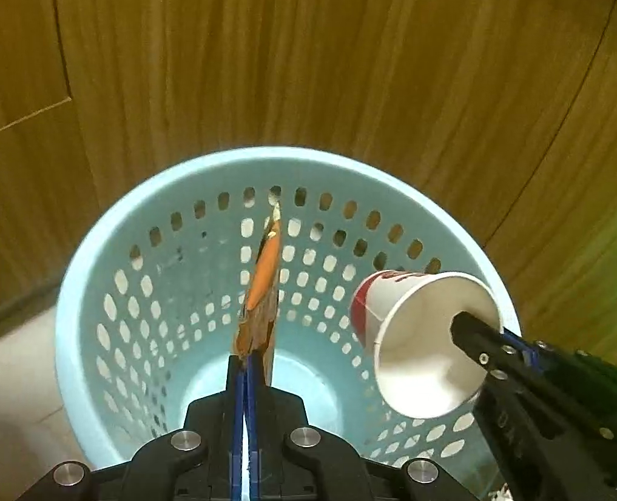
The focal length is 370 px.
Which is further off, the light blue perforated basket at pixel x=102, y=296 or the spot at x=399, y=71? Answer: spot at x=399, y=71
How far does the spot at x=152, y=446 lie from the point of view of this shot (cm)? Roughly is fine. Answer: 7
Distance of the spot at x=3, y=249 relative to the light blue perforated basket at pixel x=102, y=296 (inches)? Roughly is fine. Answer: 19
